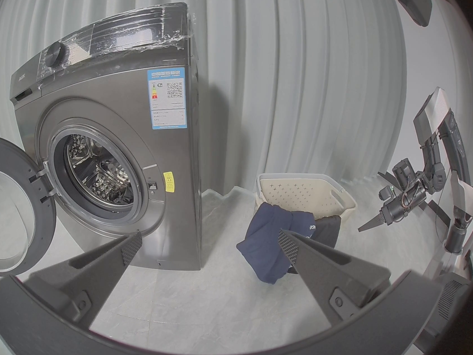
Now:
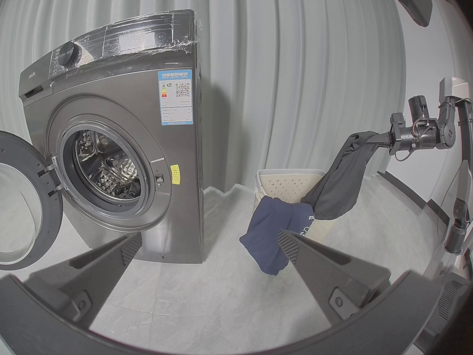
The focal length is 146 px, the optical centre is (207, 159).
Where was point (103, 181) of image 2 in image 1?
[98, 185]
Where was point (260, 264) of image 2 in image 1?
[258, 273]
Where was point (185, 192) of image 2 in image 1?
[180, 199]
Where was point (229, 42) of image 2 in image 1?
[227, 40]
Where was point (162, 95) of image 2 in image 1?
[152, 96]
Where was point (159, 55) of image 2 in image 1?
[148, 52]
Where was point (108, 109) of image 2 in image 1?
[96, 112]
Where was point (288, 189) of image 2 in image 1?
[290, 194]
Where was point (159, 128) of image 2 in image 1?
[150, 133]
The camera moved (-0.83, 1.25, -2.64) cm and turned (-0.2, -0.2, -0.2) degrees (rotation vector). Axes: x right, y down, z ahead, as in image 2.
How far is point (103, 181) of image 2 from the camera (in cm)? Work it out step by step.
Same point in image 1: (98, 185)
Lens distortion: too large to triangulate
Depth by eye ≈ 61.9 cm
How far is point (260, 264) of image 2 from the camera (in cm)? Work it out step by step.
Same point in image 1: (258, 273)
Lens distortion: too large to triangulate
Depth by eye ≈ 45.1 cm
